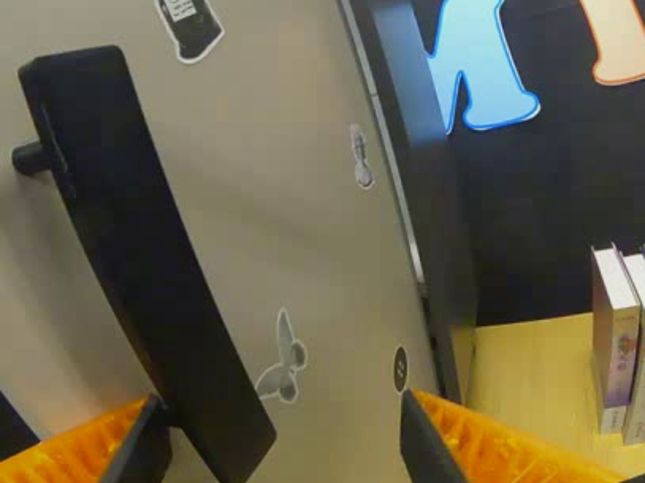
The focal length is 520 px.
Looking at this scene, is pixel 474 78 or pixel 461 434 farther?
pixel 474 78

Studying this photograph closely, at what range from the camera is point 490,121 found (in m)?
0.892

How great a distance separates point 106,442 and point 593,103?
3.103 feet

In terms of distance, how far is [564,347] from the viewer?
0.729 metres

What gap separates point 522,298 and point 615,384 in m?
0.527

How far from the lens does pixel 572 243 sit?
36.70 inches

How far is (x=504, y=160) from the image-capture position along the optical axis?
91.3cm

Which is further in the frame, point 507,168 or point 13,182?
point 507,168

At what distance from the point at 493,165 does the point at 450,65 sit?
0.740 ft

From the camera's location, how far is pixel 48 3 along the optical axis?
0.124 meters

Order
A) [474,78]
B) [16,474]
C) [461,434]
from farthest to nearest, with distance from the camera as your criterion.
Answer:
[474,78]
[461,434]
[16,474]

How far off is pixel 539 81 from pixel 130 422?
912 millimetres

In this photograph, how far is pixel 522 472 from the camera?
0.335 ft

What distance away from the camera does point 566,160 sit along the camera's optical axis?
0.873 metres

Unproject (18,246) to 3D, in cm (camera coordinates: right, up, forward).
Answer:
(-7.7, -0.3, 11.6)

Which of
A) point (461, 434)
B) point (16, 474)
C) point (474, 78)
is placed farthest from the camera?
point (474, 78)

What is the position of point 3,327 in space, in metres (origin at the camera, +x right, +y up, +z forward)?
(-0.078, -0.027, 0.110)

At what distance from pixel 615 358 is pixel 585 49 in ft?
2.055

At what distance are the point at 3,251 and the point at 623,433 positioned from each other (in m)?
0.664

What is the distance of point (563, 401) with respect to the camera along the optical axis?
62.6cm

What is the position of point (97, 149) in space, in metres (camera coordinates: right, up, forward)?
(-0.054, 0.024, 0.114)

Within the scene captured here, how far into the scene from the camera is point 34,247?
12.0cm
